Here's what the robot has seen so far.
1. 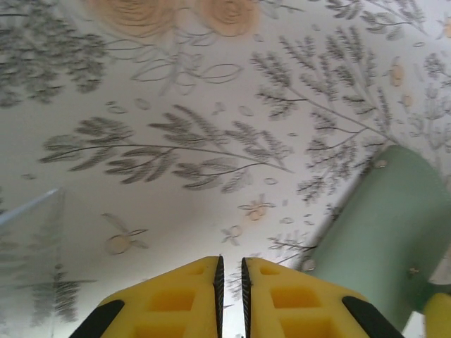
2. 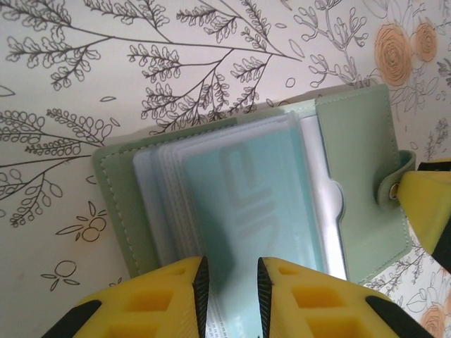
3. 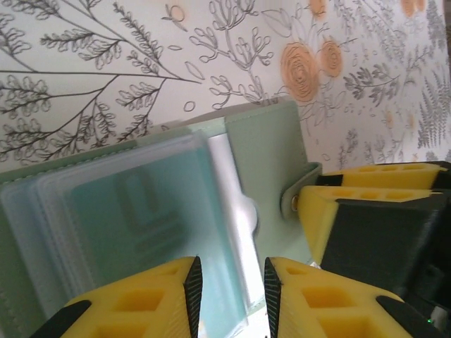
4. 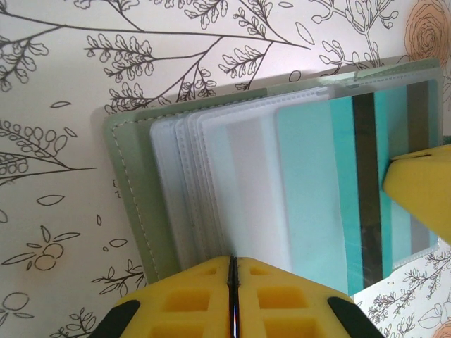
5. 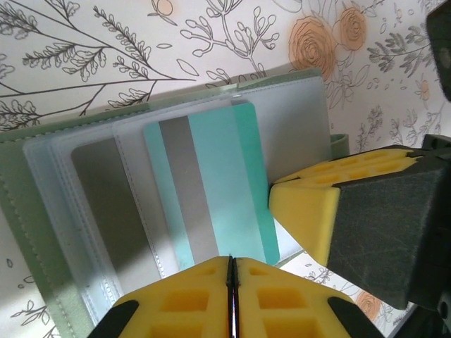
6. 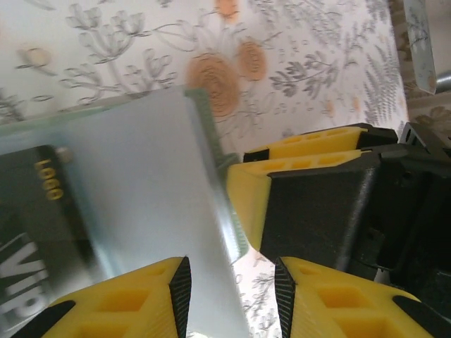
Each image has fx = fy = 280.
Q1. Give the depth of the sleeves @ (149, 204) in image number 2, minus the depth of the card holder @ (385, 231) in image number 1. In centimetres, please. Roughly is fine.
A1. -6 cm

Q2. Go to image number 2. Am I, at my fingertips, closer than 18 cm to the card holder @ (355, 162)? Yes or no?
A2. Yes

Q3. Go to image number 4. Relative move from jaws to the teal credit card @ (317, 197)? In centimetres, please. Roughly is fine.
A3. Right 3 cm, up 2 cm, forward 2 cm

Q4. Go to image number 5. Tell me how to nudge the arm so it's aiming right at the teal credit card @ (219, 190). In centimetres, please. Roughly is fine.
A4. Left 1 cm, up 1 cm

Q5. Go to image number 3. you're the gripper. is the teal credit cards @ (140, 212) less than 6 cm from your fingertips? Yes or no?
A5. Yes

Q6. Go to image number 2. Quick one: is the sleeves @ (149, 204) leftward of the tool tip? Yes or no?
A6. Yes

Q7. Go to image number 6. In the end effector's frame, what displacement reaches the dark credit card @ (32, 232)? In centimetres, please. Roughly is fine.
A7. Left 7 cm, up 1 cm, forward 1 cm

